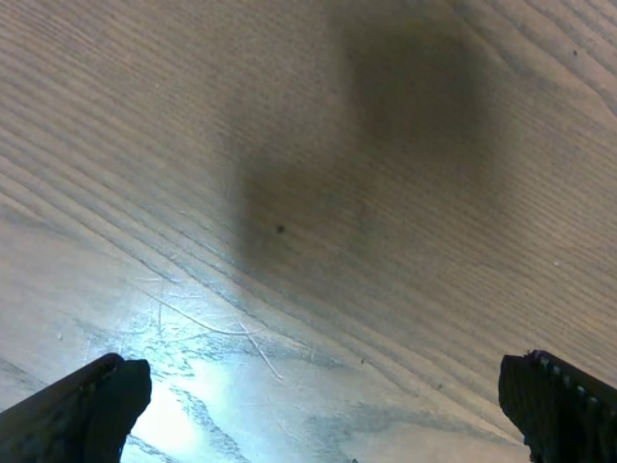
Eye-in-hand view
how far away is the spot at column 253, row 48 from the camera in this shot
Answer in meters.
0.207 meters, roughly.
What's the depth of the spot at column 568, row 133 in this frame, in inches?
The depth is 8.7 inches.
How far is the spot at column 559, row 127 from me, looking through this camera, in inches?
That's 8.7 inches.
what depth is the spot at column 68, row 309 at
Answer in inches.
About 7.8 inches.
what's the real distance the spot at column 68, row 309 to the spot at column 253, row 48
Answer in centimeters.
My estimate is 15.3 centimeters.
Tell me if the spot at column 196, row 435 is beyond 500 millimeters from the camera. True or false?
false
